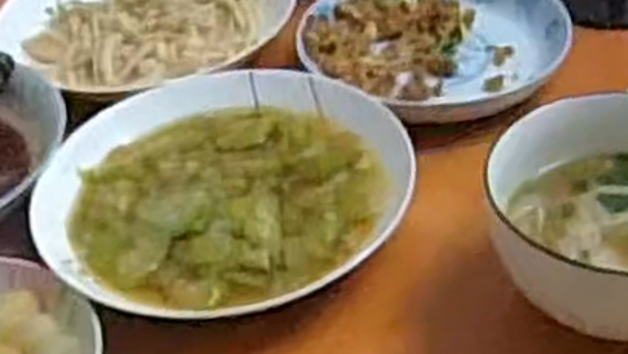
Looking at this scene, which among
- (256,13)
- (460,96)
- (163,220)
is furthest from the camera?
(256,13)

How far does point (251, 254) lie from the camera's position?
56.2 cm

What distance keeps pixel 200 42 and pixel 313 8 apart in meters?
0.081

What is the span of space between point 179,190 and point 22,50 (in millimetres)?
206

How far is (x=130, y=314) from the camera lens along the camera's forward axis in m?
0.542

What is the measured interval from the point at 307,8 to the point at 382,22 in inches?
2.12

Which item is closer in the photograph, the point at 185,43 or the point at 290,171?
the point at 290,171

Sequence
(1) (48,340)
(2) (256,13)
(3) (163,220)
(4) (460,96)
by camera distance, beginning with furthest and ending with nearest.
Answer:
(2) (256,13) → (4) (460,96) → (3) (163,220) → (1) (48,340)

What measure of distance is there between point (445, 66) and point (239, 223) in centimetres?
19.8

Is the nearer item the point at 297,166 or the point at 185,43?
the point at 297,166

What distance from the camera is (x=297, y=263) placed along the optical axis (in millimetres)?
553

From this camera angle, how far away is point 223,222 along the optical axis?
0.585 m

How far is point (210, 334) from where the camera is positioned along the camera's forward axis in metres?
0.540

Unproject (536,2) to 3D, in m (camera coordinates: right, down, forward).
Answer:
(0.150, -0.118, 0.722)

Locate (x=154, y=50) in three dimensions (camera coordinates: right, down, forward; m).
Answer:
(-0.108, -0.086, 0.740)

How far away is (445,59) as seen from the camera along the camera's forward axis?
70.6cm

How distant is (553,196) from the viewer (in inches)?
21.47

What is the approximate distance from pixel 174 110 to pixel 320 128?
92 mm

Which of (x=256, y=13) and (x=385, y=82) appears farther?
(x=256, y=13)

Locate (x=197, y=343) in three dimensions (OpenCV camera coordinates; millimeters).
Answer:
(-57, 83, 539)

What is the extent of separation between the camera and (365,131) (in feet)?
2.092

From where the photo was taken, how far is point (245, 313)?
21.38 inches
